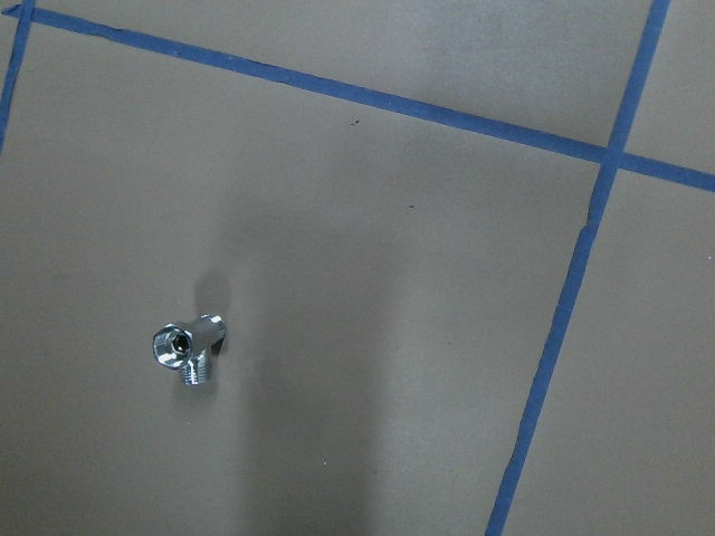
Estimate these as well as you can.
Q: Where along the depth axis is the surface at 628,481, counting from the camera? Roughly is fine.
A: 326 millimetres
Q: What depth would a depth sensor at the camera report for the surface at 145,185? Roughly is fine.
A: 352 millimetres
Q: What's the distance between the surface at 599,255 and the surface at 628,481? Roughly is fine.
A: 145 millimetres
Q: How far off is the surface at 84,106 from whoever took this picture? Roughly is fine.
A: 354 millimetres
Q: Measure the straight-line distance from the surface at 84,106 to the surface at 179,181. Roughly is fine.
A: 85 millimetres
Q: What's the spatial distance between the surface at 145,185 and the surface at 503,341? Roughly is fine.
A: 260 millimetres
